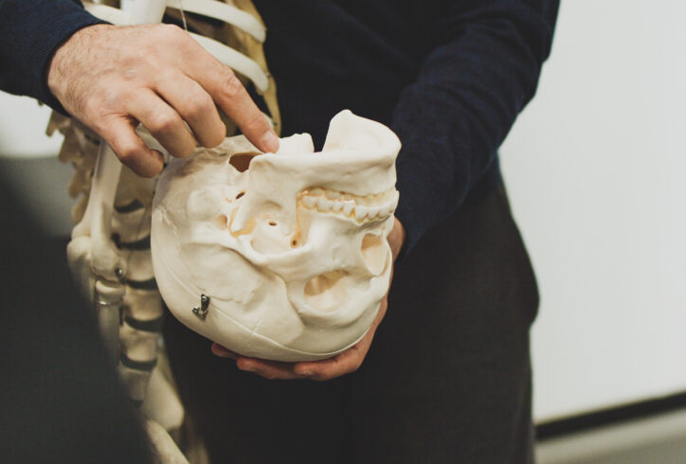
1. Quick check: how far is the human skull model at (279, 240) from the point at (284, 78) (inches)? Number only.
9.0
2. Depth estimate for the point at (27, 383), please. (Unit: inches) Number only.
19.5
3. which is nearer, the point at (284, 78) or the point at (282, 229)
point at (282, 229)
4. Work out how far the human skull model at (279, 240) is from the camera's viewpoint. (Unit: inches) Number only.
27.7
